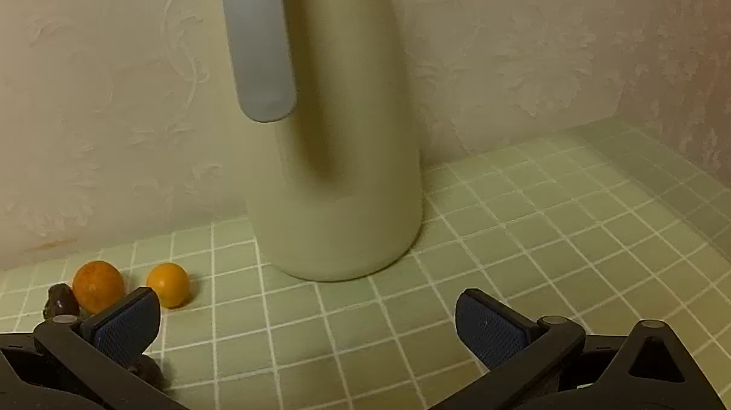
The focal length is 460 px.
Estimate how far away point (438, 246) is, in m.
0.332
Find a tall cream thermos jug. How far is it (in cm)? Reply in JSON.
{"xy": [310, 72], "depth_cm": 24.0}
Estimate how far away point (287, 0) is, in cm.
22.3
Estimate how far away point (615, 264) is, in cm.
27.0
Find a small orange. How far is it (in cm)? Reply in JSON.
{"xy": [99, 285], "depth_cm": 31.8}
